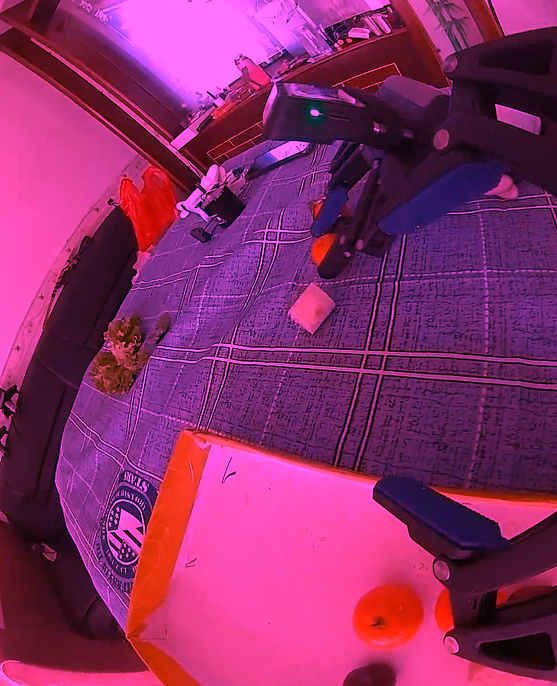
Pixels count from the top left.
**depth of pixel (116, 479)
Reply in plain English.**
The distance from the camera to pixel (116, 479) comes out to 333mm.

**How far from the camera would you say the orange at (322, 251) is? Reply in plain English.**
The distance between the lens and the orange at (322, 251) is 260mm.

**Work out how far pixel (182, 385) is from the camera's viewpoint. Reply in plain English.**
Looking through the camera, pixel (182, 385) is about 327mm away.

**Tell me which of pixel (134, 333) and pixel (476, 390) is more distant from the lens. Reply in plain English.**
In terms of distance to the camera, between pixel (134, 333) and pixel (476, 390) the larger belongs to pixel (134, 333).

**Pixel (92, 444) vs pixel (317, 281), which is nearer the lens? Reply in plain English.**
Weighing pixel (92, 444) against pixel (317, 281) for camera distance, the nearer is pixel (317, 281).

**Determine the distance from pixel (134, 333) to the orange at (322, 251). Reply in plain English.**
The 3D distance between pixel (134, 333) and the orange at (322, 251) comes to 339mm.

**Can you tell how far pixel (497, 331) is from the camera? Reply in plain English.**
The camera sees pixel (497, 331) at a depth of 158mm.

